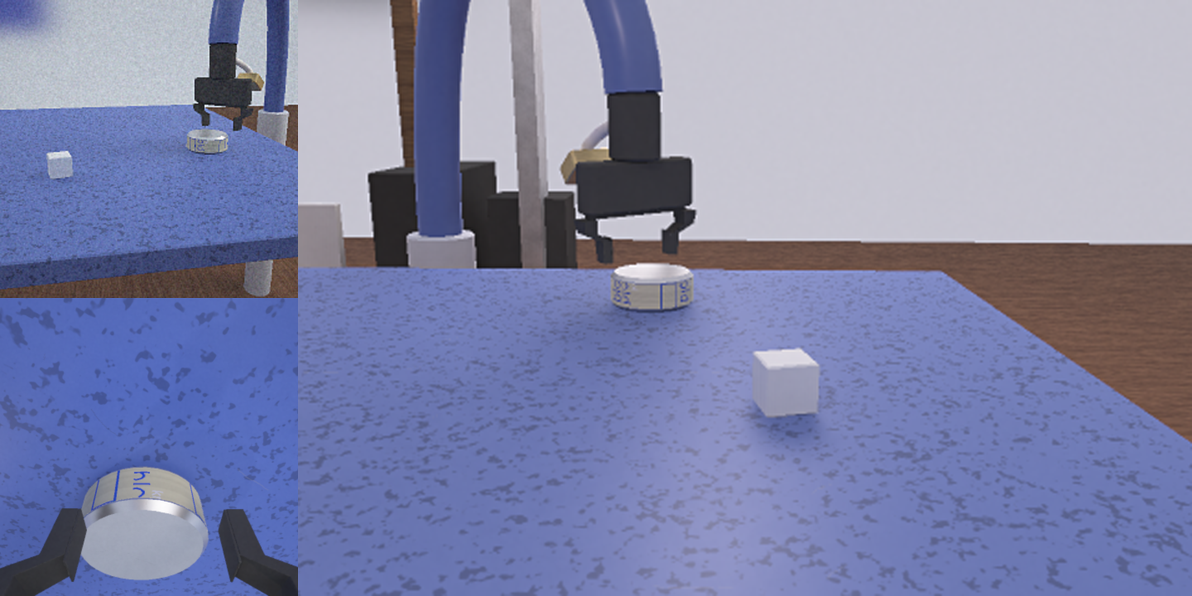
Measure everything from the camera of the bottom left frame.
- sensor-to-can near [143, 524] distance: 136 mm
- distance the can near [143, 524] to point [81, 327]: 105 mm
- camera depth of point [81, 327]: 109 mm
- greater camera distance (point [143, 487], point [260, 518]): Point [260, 518]
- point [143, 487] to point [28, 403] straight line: 77 mm
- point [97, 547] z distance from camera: 149 mm
